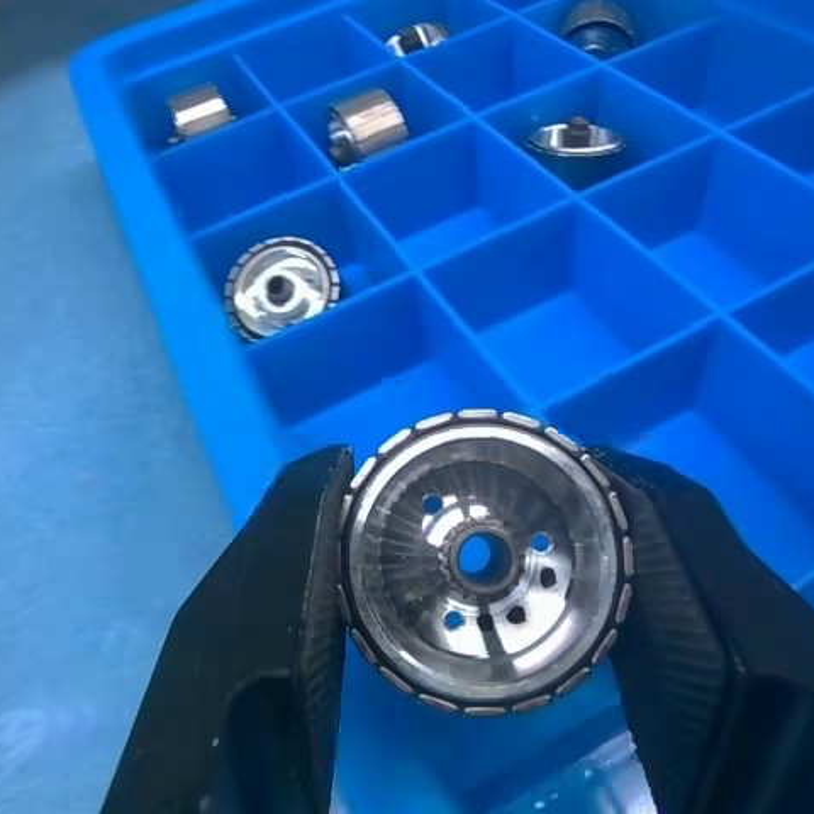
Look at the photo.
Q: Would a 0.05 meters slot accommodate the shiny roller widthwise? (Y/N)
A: Y
